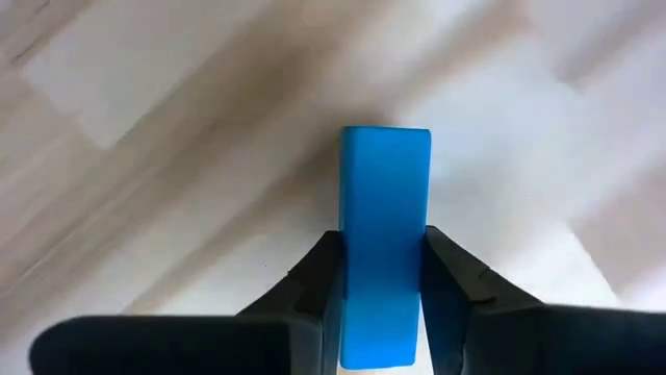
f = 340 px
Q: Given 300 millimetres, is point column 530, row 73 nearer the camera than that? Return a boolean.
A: True
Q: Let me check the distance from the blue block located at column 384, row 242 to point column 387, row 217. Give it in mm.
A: The 3D distance between the blue block located at column 384, row 242 and point column 387, row 217 comes to 7 millimetres.
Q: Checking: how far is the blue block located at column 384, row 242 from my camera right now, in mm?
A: The blue block located at column 384, row 242 lies at roughly 95 millimetres from the camera.
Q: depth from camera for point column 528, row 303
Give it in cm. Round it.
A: The distance between the lens and point column 528, row 303 is 6 centimetres.
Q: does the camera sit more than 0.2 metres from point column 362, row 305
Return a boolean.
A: False
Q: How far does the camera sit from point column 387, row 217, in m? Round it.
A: From the lens, point column 387, row 217 is about 0.09 metres away.
